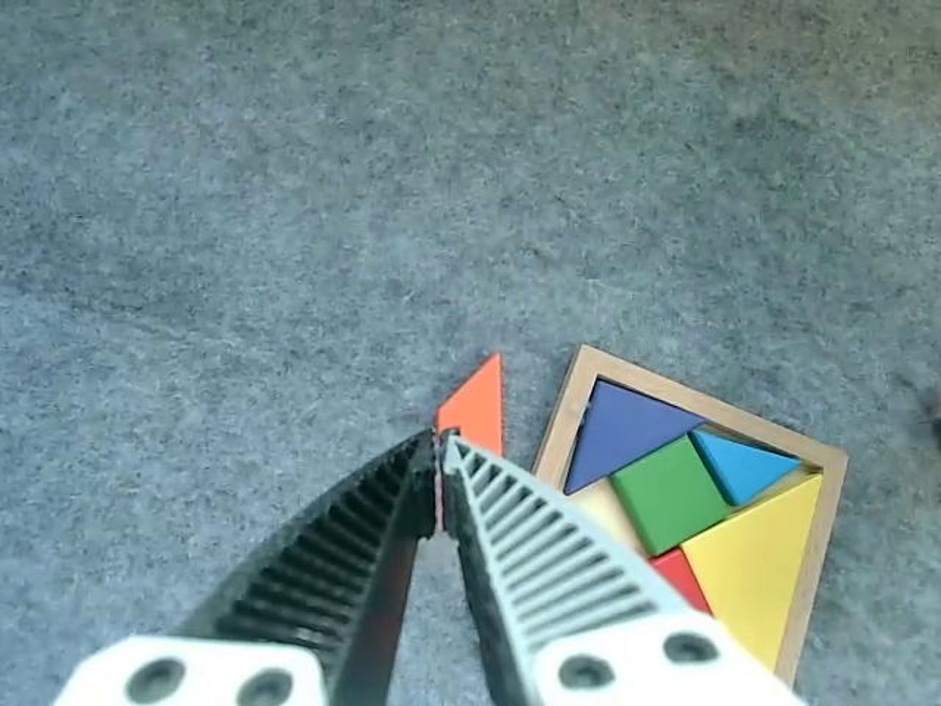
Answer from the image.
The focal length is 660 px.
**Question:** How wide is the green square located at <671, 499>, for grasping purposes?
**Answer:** 1.4 inches

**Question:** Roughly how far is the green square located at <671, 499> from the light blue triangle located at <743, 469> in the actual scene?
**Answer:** 1.3 inches

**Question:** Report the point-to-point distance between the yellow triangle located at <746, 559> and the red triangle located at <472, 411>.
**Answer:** 4.8 inches

